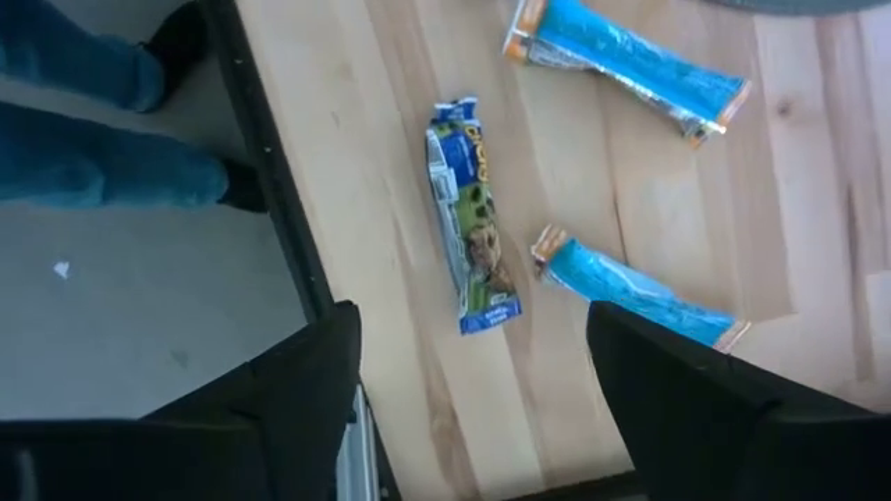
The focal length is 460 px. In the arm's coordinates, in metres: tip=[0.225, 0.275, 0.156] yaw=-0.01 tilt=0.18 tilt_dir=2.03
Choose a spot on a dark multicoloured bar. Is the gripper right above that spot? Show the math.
Dark multicoloured bar: pixel (471, 238)
Where the gripper would land: (482, 230)
Error right in the picture ≈ -0.006 m
Error up in the picture ≈ -0.004 m
Picture right, in the arm's axes = (cos(yaw), sin(yaw)) = (cos(-0.01), sin(-0.01)) = (1.000, -0.010)
Picture up, in the arm's axes = (-sin(yaw), cos(yaw)) = (0.010, 1.000)
Move = error right * picture right + error up * picture up = -0.006 * (1.000, -0.010) + (-0.004) * (0.010, 1.000) = (-0.006, -0.004) m
Target = tip + move = (0.225, 0.275) + (-0.006, -0.004) = (0.219, 0.271) m
Length of the move = sqrt((-0.006)^2 + (-0.004)^2) = 0.007 m
Lined up (within 0.02 m)? 0.007 < 0.02, so yes
